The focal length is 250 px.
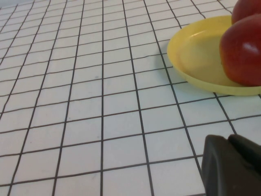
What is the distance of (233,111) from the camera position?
0.950ft

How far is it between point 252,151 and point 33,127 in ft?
0.93

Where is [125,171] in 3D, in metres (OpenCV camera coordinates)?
(-0.003, 0.070, 0.254)

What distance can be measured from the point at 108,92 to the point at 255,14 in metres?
0.21

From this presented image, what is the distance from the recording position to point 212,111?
0.967 ft

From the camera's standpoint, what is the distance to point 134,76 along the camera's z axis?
1.211ft

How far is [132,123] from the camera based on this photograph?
301 mm

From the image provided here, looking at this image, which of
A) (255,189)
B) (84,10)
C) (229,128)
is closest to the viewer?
(255,189)

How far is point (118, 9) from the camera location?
0.56 metres

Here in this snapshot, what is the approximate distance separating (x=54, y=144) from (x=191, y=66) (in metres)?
0.22

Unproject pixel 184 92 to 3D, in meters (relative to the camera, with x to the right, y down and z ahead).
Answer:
(0.074, -0.015, 0.327)

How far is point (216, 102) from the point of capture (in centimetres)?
30.5

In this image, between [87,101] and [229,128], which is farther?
[87,101]

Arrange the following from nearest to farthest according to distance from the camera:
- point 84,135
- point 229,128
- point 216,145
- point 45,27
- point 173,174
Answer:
point 216,145
point 173,174
point 229,128
point 84,135
point 45,27

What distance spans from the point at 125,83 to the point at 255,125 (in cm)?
17.7

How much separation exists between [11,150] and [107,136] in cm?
11.6

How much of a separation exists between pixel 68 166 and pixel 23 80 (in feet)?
0.67

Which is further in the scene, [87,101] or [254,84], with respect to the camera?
[87,101]

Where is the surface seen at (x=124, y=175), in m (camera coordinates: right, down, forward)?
(-0.005, 0.073, 0.251)

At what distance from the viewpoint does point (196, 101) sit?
311mm

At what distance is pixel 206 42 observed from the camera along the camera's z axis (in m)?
0.40

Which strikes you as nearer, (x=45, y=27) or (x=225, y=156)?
(x=225, y=156)

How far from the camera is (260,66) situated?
26.3cm
